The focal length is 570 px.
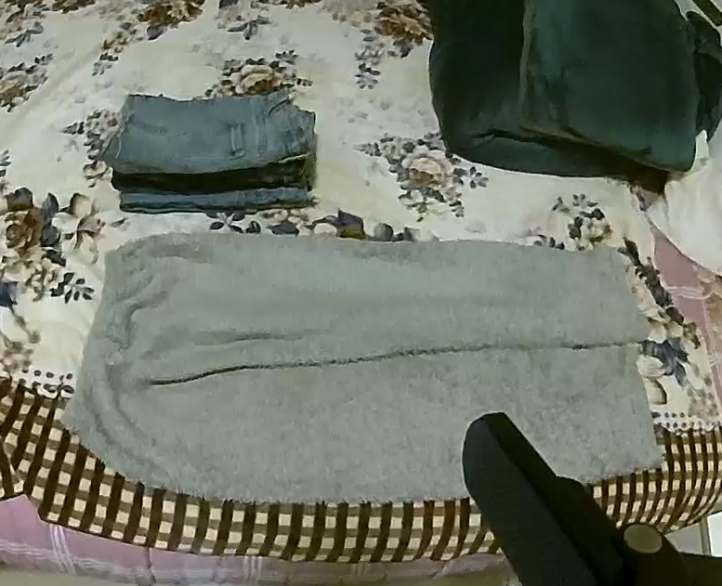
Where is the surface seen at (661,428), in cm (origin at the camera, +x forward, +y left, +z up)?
(83.2, -50.7, -22.6)

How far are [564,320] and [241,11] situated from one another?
3.235 feet

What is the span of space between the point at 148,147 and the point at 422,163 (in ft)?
1.647

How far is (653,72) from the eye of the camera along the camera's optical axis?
0.959 meters

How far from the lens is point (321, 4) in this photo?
1.265 m

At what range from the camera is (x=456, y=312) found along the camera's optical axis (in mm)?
864

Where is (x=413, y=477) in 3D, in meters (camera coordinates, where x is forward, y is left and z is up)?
(0.722, -0.076, -0.241)

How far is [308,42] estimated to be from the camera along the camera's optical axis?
1.180 metres

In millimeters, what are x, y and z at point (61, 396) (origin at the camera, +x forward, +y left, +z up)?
(694, 402, -150)

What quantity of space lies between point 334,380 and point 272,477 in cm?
15.8

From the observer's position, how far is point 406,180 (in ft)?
3.338

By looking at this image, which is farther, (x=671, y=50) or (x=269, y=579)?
(x=671, y=50)

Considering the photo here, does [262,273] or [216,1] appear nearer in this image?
[262,273]

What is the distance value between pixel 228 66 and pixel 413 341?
705 millimetres

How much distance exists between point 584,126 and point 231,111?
25.25 inches

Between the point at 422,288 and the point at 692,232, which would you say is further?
the point at 692,232

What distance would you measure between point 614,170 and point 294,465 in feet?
2.909

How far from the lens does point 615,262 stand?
0.994 meters

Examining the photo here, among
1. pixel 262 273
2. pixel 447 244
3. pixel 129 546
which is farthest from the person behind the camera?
pixel 447 244

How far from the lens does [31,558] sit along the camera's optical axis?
25.46 inches

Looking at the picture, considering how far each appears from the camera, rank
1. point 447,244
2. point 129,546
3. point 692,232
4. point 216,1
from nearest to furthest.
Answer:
point 129,546 → point 447,244 → point 692,232 → point 216,1

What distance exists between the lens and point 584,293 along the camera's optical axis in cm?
93.3

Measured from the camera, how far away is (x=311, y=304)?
830 millimetres
